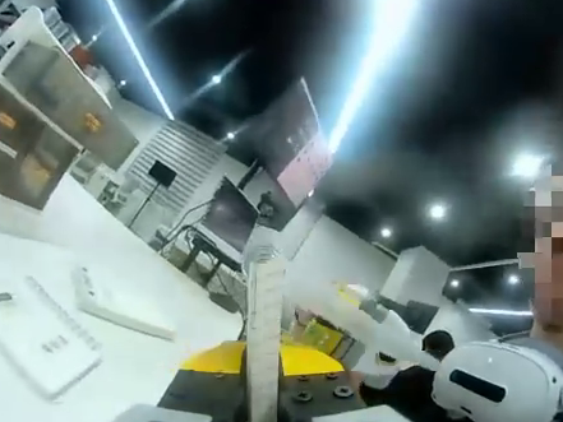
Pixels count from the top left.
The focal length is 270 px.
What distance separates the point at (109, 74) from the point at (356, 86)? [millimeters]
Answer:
About 5269 millimeters, straight-line.
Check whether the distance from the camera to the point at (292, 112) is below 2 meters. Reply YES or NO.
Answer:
YES
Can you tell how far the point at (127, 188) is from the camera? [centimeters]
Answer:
448.6 centimeters or so.
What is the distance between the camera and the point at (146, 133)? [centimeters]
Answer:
It's about 497.6 centimeters away.
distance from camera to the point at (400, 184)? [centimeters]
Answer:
323.5 centimeters, roughly.
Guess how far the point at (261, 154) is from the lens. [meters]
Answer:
Its depth is about 1.007 meters.
